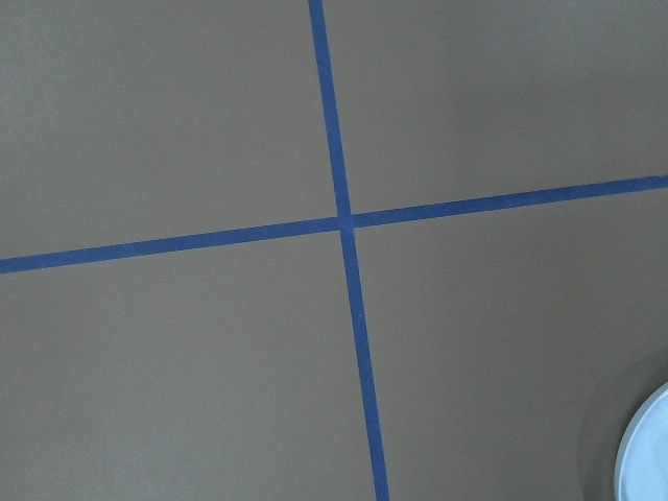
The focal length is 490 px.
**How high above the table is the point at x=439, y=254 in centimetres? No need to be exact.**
0 cm.

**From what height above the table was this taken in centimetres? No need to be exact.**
34 cm.

